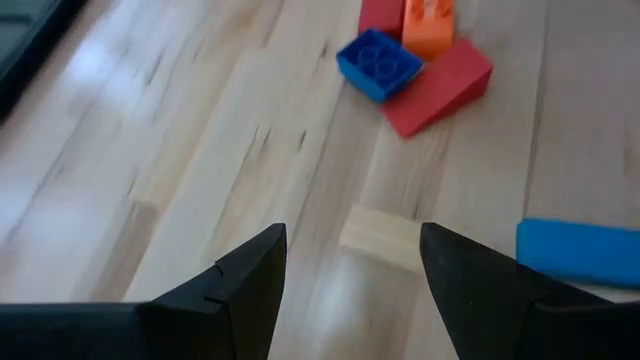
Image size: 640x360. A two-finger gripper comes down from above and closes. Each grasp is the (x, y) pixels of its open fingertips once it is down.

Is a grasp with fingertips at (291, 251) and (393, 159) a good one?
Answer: No

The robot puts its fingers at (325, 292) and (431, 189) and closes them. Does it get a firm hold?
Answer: Yes

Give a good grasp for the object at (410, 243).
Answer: [[370, 281], [395, 201]]

